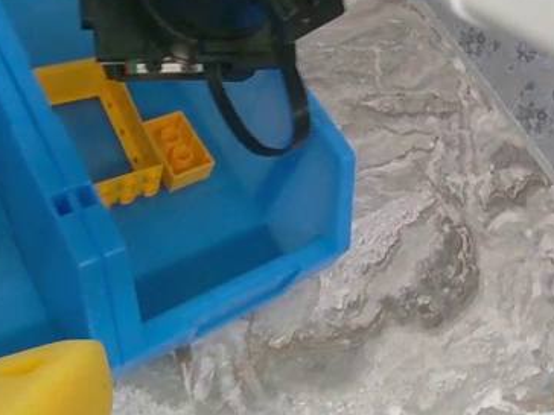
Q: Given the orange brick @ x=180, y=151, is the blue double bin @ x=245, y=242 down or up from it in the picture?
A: Down.
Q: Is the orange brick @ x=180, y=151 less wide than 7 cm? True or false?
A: True.
